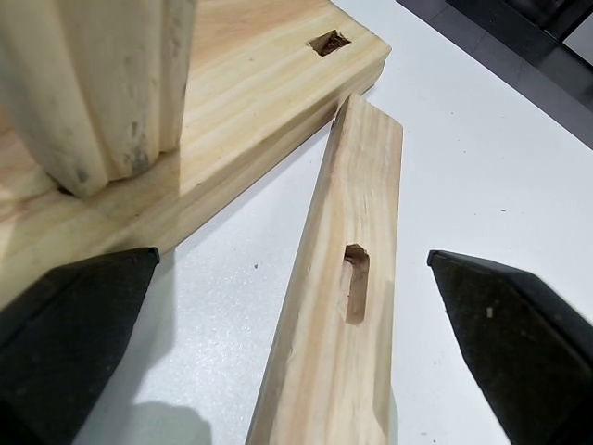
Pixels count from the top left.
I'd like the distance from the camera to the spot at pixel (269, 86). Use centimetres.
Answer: 13.8 centimetres.
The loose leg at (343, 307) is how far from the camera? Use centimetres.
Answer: 10.4 centimetres.
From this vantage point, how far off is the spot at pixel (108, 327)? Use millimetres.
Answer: 72 millimetres.
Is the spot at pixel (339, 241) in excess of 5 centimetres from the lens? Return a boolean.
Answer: True
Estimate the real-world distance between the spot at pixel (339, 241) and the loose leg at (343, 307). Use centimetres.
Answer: 2.5 centimetres.
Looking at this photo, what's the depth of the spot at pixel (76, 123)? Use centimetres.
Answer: 6.8 centimetres.
